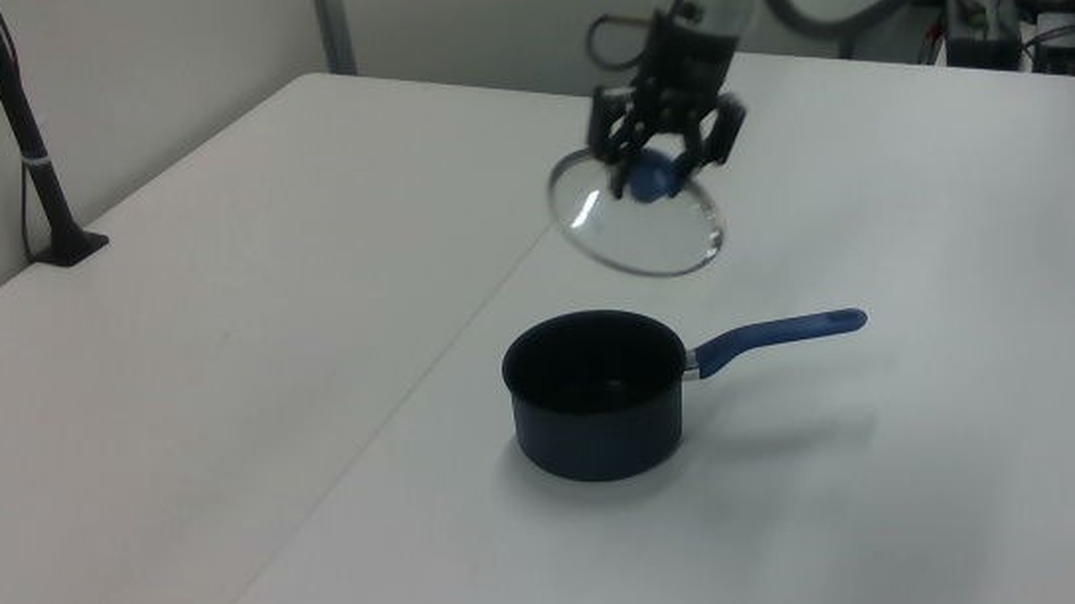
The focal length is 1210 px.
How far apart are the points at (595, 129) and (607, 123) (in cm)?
2.6
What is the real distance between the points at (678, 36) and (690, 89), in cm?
4.6
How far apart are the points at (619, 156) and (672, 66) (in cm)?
10.0
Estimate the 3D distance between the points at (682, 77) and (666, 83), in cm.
1.4
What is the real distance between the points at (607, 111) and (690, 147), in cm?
9.0
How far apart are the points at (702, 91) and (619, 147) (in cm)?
9.3
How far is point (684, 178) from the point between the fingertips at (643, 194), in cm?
4.0
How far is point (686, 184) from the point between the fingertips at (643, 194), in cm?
4.0
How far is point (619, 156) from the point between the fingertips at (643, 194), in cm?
6.1
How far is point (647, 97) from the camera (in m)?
1.00
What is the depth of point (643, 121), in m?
1.02
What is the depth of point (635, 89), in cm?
100.7
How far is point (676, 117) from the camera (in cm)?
102.9
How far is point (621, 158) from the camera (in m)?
1.04
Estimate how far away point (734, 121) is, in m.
1.05
